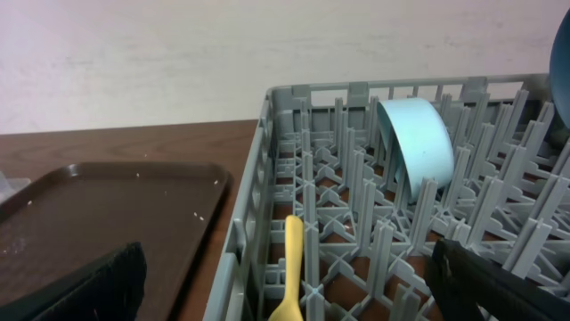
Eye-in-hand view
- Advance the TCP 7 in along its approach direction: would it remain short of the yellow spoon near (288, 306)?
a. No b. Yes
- a.
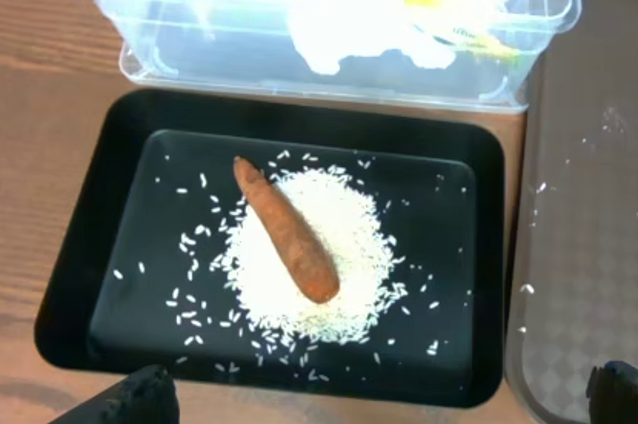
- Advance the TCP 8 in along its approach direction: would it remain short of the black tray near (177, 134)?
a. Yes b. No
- a.
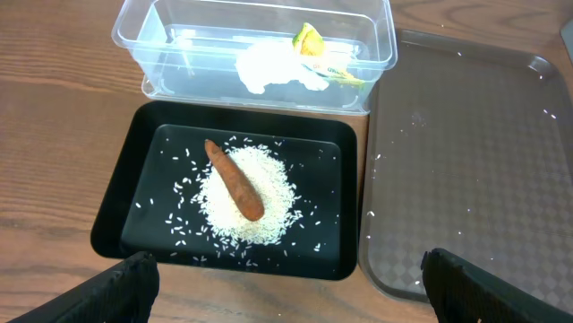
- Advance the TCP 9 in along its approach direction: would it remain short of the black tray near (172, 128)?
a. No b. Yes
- b.
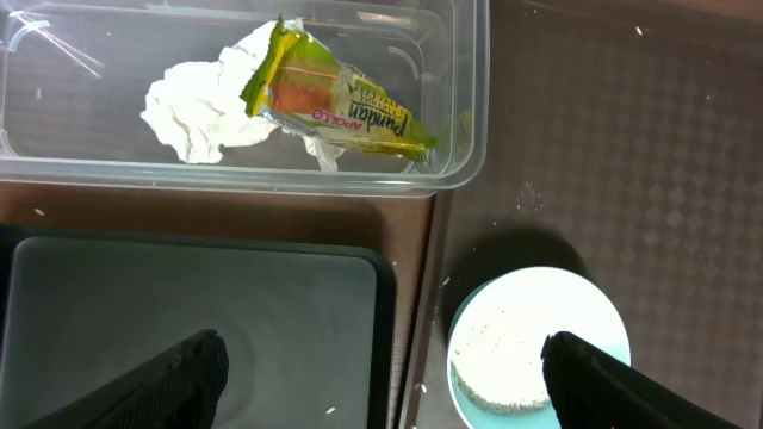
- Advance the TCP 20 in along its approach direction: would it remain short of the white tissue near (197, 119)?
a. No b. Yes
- a.
